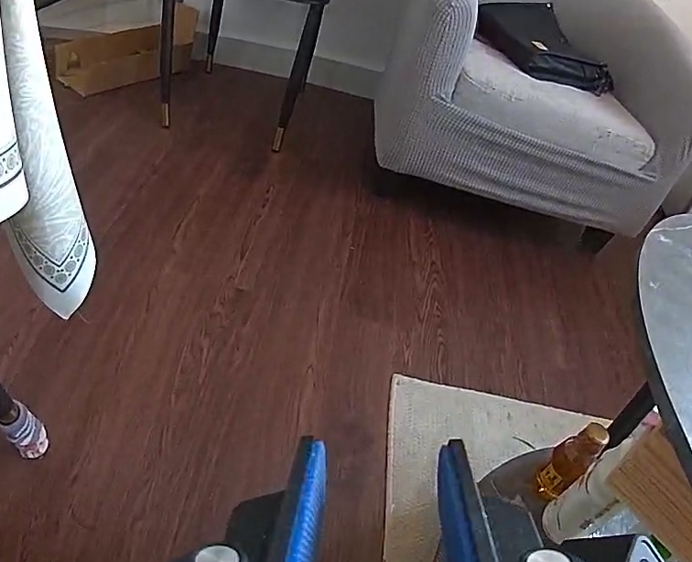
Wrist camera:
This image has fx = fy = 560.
Q1. Can the camera see the grey armchair right now?
A1. Yes

